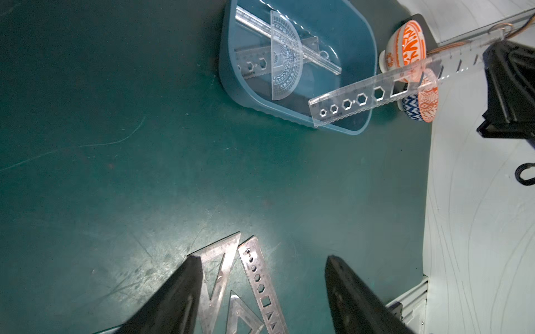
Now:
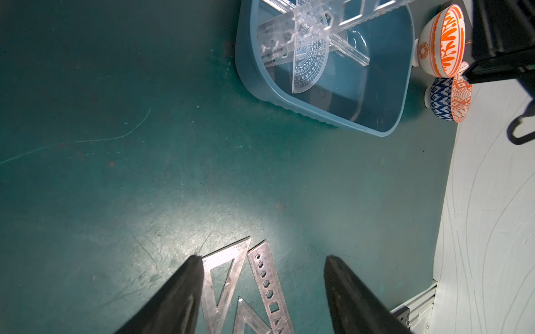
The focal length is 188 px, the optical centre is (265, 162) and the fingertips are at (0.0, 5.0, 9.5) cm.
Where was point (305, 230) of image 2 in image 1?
[292, 226]
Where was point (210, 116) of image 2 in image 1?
[199, 122]
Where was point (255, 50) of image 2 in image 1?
[233, 63]
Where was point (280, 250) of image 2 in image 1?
[269, 245]
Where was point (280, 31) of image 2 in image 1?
[258, 47]
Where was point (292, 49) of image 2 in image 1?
[269, 62]
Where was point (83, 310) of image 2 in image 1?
[83, 302]
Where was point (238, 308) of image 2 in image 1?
[230, 302]
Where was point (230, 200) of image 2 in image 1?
[219, 198]
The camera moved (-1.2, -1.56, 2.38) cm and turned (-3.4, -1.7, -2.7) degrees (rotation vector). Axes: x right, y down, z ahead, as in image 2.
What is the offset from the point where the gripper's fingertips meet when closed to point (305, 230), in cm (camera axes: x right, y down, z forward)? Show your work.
Match in image 1: (292, 226)
Lens distortion: small
Corrected for the turn = (292, 226) rotated by (3.4, 1.7, 2.7) degrees = (294, 215)
Shift in y = 215 − 230 = -15 px
Pixels from centre = 215 − 162 = 53 px
Depth = (focal length × move down − pixels from centre × move ahead) / shift = (188 × (-1.56) − 53 × 2.38) / (-15) = (-293.28 − 126.14) / (-15) = -419.42 / (-15) = 28.0 cm
Right of the camera ≈ 6.0 cm
Down from the camera ≈ 9.5 cm
Offset = (right, down, depth) − fingertips = (6.0, 9.5, 28.0) − (0.0, 5.0, 9.5) = (6.0, 4.5, 18.5) cm
If I closed now, would that point be between the fingertips? no
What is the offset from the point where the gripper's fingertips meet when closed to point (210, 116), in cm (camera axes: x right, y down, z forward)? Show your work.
Match in image 1: (199, 122)
Lens distortion: small
Corrected for the turn = (199, 122) rotated by (3.4, 1.7, 2.7) degrees = (206, 108)
Shift in y = 108 − 116 = -8 px, too small to triangulate
Depth by eye ≈ 19.5 cm
Right of the camera ≈ -5.6 cm
Down from the camera ≈ -4.4 cm
Offset = (right, down, depth) − fingertips = (-5.6, -4.4, 19.5) − (0.0, 5.0, 9.5) = (-5.6, -9.4, 10.0) cm
If I closed now, would that point be between the fingertips? no
